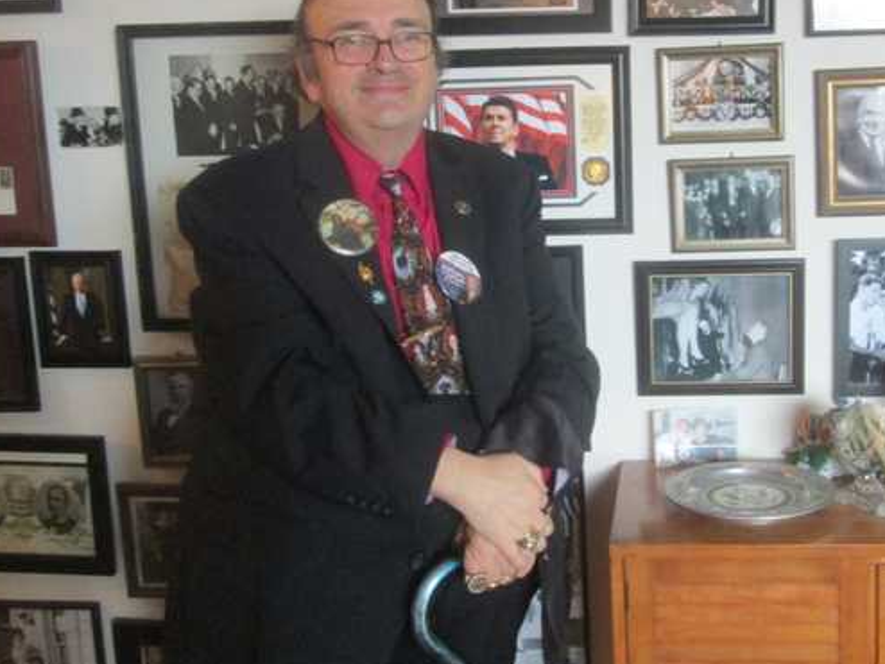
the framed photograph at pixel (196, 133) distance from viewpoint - 5.6 feet.
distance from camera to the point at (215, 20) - 5.5 feet.
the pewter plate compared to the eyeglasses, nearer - The eyeglasses.
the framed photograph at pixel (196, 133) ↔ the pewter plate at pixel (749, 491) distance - 3.0 feet.
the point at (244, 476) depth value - 4.4 feet.
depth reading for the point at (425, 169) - 4.6 feet.
